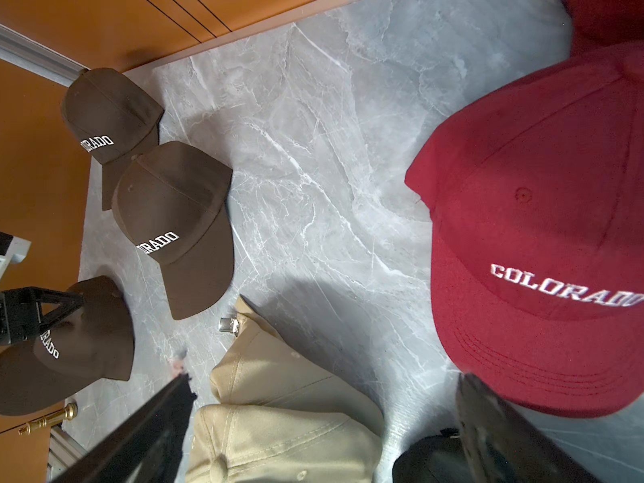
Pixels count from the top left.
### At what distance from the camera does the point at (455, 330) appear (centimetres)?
24.4 centimeters

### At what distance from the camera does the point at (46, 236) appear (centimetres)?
56.8 centimeters

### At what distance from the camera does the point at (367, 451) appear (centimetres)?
24.0 centimeters

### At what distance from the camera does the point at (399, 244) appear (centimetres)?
28.5 centimeters

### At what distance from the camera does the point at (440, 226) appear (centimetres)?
22.2 centimeters

